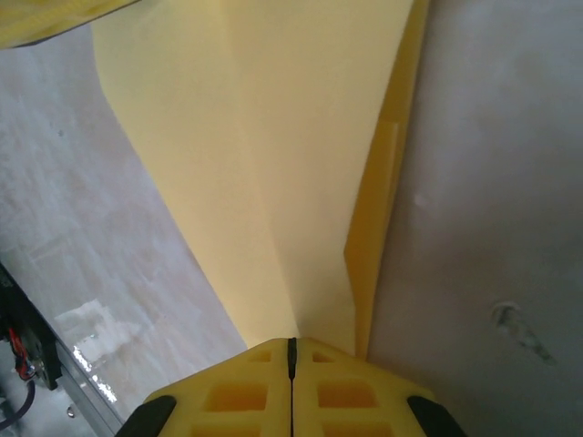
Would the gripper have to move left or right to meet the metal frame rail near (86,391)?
left

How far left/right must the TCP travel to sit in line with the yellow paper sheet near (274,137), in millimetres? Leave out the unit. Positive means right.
-4

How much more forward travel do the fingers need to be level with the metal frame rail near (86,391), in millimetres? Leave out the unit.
117

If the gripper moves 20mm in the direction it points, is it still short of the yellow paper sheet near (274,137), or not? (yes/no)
No.

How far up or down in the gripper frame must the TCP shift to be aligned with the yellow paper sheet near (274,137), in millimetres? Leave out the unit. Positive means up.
+55

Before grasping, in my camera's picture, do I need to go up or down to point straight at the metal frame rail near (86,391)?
down

